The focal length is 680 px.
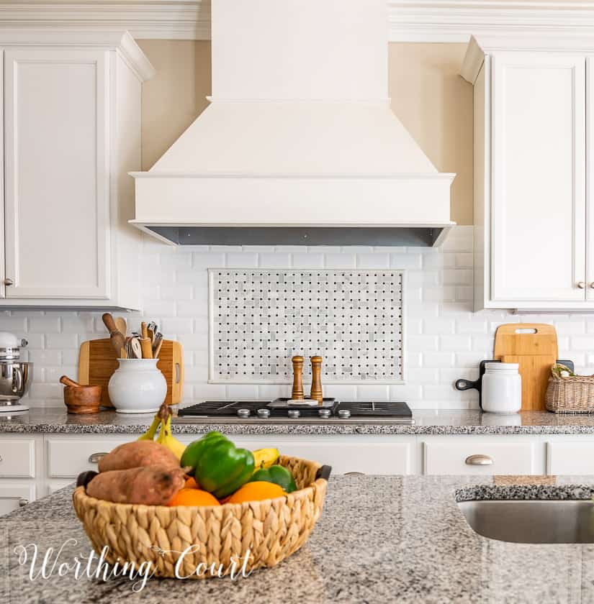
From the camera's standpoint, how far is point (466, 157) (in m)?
3.24

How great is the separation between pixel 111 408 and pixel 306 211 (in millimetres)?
1319

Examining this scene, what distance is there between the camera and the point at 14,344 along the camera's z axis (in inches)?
119

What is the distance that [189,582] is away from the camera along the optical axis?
2.86ft

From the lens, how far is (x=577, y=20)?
3014mm

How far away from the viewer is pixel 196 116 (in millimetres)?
3305

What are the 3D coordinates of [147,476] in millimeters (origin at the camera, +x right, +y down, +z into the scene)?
(-186, 216, 839)

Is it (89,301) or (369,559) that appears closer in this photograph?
(369,559)

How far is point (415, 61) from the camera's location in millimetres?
3260

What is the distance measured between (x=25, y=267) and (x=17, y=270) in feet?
0.11

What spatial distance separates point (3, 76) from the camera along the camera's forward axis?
9.45 ft

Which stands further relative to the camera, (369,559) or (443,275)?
(443,275)

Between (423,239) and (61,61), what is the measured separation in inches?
69.0

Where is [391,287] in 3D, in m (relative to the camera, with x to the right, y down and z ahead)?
(0.45, -0.07, 3.23)

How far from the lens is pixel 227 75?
9.59ft

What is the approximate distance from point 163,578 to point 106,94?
8.00ft

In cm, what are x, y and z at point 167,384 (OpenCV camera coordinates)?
(-60, 38, 315)

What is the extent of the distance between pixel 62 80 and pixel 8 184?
50 cm

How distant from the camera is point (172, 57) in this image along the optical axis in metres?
3.29

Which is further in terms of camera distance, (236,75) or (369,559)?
(236,75)

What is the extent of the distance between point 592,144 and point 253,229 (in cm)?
149
